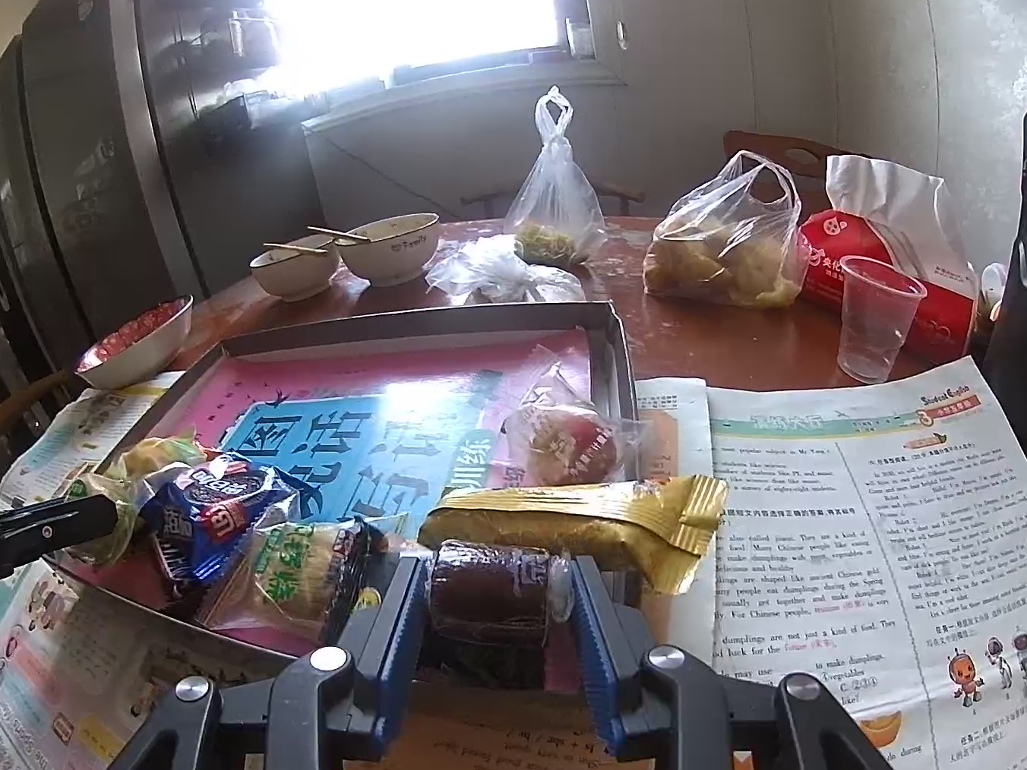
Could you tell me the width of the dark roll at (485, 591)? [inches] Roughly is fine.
Close to 1 in.
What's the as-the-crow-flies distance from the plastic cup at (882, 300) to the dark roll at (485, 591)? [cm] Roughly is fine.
It comes to 29 cm.
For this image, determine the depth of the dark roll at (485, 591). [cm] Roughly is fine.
About 11 cm.
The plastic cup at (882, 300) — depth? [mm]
I'd say 209 mm.
